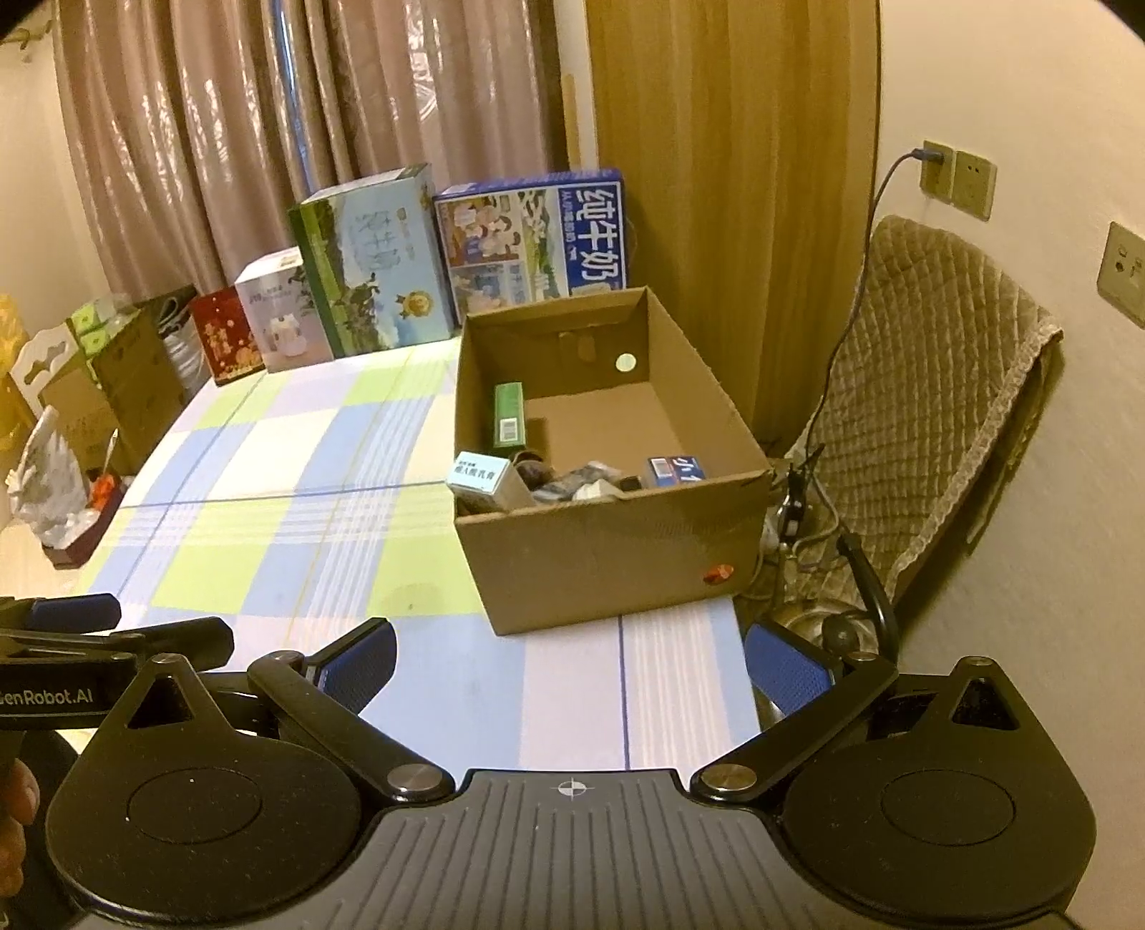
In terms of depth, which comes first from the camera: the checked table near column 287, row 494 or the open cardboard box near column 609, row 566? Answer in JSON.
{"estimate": "open cardboard box"}
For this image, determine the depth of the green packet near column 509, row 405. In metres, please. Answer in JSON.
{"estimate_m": 0.551}
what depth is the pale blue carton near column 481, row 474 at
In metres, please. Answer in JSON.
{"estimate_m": 0.329}
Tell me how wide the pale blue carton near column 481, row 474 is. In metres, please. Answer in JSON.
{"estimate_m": 0.034}
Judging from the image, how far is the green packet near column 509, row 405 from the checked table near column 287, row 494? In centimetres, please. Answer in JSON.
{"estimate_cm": 29.0}
